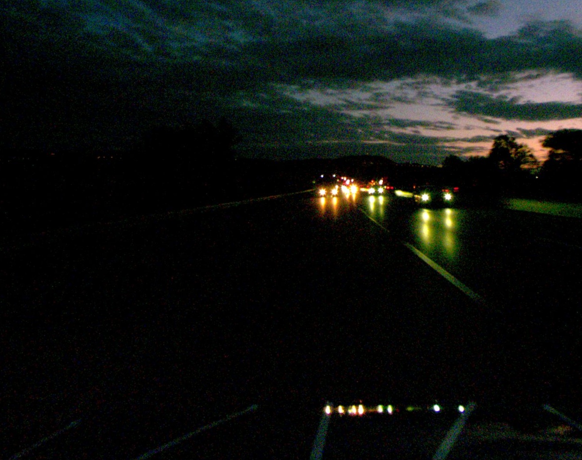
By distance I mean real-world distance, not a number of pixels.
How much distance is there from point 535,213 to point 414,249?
12412 mm

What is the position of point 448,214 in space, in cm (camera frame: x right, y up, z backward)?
(818, 77, -2106)

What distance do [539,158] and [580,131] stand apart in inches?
656

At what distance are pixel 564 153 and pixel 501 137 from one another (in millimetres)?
20382

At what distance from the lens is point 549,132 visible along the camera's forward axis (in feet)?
181

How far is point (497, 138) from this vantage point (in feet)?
245

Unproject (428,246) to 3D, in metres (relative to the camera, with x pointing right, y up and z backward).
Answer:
(3.68, -0.43, -10.94)

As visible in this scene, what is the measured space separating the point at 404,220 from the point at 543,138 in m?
50.0

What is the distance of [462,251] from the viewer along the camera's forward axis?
9930 millimetres

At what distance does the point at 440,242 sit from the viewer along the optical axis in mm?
11576

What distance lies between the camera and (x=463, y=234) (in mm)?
13163

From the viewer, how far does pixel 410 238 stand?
41.2 feet

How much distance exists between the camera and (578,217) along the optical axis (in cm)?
1582

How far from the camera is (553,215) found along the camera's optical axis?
57.9 ft

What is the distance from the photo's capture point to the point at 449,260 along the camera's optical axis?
29.0 feet

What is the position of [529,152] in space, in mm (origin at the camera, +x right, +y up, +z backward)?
(41360, 13152, -68283)

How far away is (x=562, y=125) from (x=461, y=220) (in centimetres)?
4948
